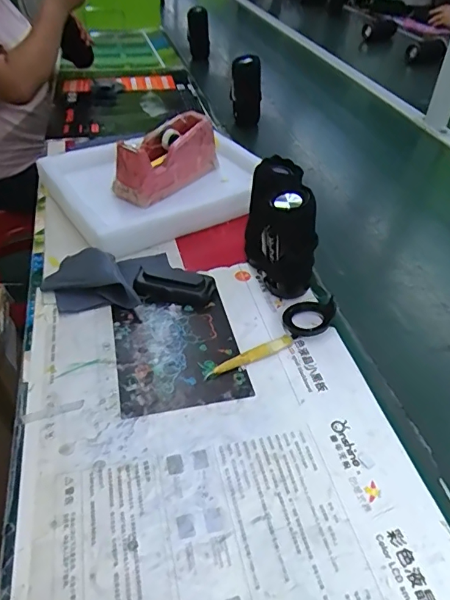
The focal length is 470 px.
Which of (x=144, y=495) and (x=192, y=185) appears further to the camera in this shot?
(x=192, y=185)

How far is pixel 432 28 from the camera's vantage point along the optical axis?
7.346ft

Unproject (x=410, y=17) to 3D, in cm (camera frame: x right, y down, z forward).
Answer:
(90.3, -137.8, 227.4)

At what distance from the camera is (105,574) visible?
37.8 cm

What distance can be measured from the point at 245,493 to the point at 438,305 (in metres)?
0.408

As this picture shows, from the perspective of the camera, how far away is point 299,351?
1.858 feet

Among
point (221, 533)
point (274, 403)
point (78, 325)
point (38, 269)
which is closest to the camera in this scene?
point (221, 533)

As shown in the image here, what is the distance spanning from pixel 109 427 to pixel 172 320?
16.8 centimetres

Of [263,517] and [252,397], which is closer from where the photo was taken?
[263,517]

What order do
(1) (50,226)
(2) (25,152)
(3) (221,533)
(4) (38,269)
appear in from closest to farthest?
(3) (221,533)
(4) (38,269)
(1) (50,226)
(2) (25,152)

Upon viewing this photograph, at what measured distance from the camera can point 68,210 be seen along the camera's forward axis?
0.909 metres

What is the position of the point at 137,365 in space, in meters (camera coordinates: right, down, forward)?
(-0.102, 0.076, 0.542)

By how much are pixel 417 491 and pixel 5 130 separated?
1.360 m

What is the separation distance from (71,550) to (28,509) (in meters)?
0.059

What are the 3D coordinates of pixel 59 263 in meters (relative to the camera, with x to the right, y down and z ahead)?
(-0.248, -0.055, 0.698)

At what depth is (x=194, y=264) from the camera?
78.2 centimetres

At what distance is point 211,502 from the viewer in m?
0.425

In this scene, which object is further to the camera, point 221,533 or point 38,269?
point 38,269

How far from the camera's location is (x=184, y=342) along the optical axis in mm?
577

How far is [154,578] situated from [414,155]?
3.983 feet

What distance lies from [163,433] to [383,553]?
0.229m

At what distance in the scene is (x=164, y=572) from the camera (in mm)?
380

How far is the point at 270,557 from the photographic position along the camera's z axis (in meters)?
0.390
